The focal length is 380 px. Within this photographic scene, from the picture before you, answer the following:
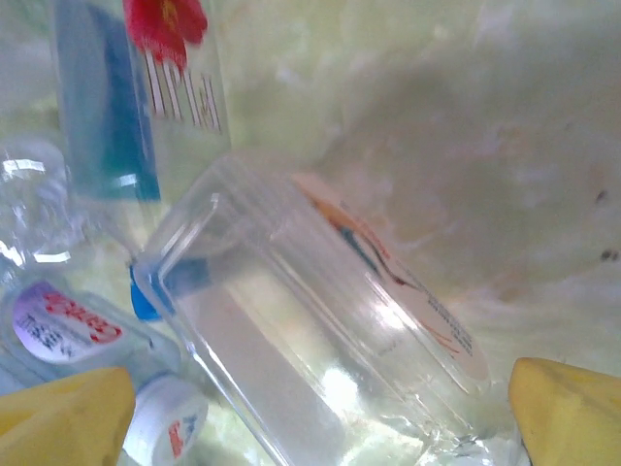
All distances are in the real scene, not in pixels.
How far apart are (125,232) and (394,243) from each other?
0.327 feet

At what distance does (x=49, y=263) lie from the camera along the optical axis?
0.163 meters

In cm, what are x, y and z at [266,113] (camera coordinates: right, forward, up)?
(-2.0, 16.4, 5.2)

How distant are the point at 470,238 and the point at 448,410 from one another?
60 millimetres

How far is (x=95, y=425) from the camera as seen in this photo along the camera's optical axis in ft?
0.263

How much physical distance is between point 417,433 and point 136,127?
0.146 metres

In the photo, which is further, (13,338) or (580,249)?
(13,338)

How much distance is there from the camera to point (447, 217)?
133mm

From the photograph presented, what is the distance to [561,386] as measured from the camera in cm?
7.4

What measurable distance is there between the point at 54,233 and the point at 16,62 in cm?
9.2

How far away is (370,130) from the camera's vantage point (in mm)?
144

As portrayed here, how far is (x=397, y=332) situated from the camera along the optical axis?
0.436 ft

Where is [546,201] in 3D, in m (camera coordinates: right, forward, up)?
(0.075, 0.120, 0.010)

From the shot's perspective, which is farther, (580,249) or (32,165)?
(32,165)

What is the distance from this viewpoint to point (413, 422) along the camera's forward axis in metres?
0.136

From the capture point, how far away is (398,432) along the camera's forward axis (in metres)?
0.140

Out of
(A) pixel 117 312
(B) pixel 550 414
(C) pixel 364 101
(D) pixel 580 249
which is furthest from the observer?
(A) pixel 117 312
